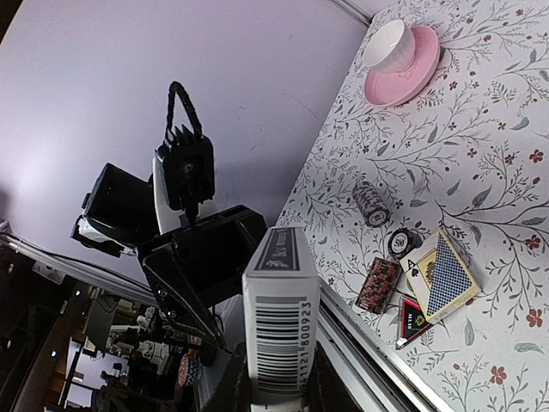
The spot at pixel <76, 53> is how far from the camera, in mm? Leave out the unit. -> 549
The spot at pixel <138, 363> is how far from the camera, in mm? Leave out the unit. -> 3359
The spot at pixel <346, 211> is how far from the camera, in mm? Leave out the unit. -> 515
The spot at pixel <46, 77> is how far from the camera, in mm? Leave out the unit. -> 539
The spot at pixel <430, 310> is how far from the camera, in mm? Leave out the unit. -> 264
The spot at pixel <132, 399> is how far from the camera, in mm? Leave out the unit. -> 1608
